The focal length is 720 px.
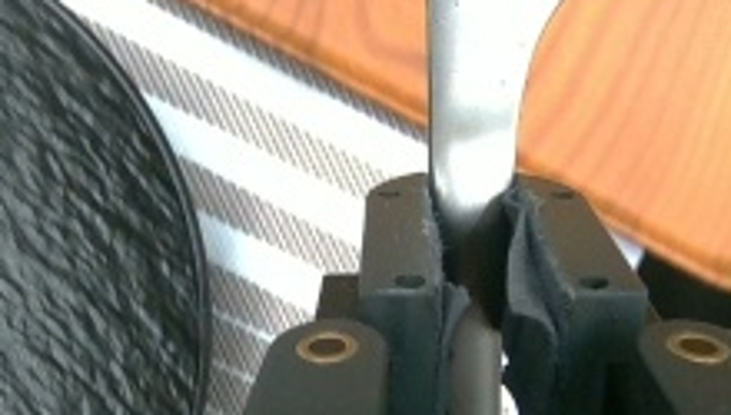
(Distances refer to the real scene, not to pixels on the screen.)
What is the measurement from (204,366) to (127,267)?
3.2 cm

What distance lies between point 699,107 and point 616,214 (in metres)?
0.040

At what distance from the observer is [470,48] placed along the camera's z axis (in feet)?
0.310

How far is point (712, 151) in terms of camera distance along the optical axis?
204 millimetres

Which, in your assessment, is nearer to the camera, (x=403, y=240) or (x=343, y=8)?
(x=403, y=240)

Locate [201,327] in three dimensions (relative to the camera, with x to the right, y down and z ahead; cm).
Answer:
(-4.1, 3.1, 18.4)

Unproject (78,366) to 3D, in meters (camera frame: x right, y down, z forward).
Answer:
(-0.075, 0.042, 0.193)

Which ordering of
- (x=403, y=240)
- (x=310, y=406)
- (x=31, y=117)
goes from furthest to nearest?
(x=31, y=117), (x=403, y=240), (x=310, y=406)

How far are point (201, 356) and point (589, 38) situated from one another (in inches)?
5.45

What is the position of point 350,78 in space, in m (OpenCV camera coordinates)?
(-0.004, -0.035, 0.200)

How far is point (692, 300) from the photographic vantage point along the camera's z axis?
0.199 metres

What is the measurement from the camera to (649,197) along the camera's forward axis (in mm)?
203

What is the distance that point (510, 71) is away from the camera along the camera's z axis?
0.316 feet

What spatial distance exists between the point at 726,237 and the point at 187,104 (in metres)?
0.158

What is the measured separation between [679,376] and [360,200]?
0.142 m

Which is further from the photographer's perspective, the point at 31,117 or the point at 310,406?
the point at 31,117

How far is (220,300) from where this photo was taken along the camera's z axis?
0.669 ft

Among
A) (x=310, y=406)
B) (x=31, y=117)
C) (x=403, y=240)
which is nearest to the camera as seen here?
(x=310, y=406)

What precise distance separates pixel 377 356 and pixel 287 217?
0.444 feet

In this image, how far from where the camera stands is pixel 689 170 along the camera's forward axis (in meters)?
0.204

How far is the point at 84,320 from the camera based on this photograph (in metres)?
0.193

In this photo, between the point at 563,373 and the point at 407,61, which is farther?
the point at 407,61

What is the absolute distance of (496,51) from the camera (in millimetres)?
95
